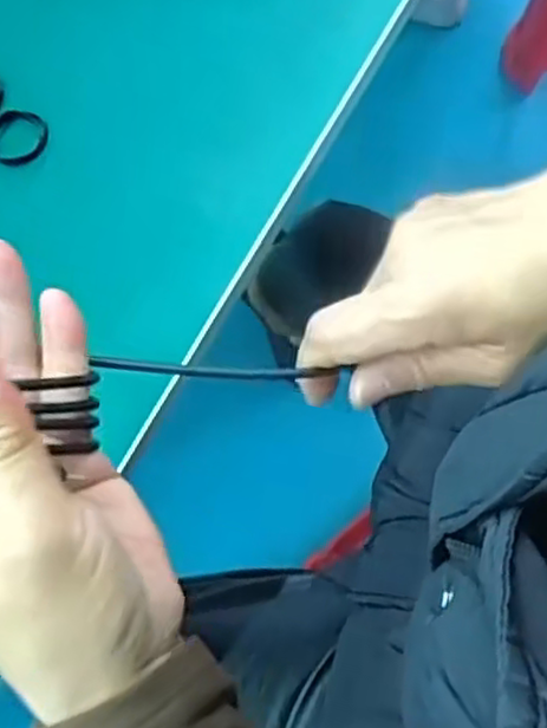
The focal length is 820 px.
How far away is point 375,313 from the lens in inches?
11.01

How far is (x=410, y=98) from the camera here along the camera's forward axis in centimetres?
122.1

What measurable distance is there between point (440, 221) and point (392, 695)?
0.227 meters

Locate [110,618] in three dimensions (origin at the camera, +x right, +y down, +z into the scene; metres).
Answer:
(-0.046, 0.072, 0.231)

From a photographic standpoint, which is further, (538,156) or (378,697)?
(538,156)

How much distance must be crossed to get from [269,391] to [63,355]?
1.880 feet

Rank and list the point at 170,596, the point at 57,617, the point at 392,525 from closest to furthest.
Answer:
the point at 57,617 → the point at 170,596 → the point at 392,525

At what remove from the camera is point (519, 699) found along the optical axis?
0.127 metres

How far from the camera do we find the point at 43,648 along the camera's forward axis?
0.224 meters

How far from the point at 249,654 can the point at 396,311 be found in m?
0.336

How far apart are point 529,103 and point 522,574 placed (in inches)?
45.03

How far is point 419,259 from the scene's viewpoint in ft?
0.921

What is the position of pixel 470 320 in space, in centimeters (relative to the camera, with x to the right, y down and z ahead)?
(6.6, -1.4, 27.4)

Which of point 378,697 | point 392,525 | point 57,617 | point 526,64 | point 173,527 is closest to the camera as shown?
point 57,617

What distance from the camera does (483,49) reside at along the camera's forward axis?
1193 millimetres

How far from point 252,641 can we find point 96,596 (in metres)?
0.344

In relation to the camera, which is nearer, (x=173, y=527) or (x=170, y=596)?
(x=170, y=596)

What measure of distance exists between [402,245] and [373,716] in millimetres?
234

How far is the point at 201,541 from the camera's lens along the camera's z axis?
0.830m

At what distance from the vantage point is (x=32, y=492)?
0.738 feet

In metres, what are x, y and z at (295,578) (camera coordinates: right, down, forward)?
(0.016, 0.156, 0.585)

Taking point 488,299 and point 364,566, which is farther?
point 364,566

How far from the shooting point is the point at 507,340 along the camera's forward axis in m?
0.277
